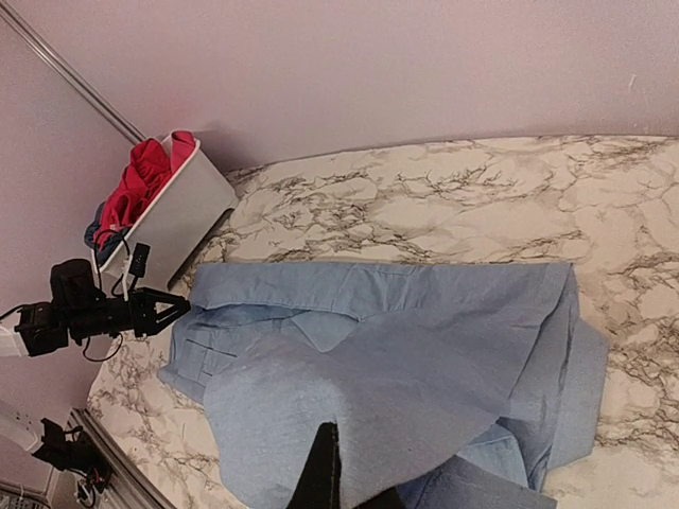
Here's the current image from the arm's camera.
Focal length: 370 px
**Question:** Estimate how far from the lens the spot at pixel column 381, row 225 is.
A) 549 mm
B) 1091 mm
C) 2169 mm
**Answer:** A) 549 mm

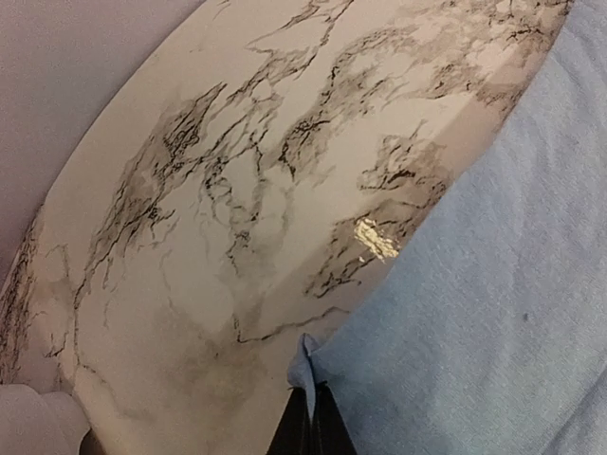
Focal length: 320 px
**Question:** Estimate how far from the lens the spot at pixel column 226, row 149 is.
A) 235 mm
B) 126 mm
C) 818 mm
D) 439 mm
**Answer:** B) 126 mm

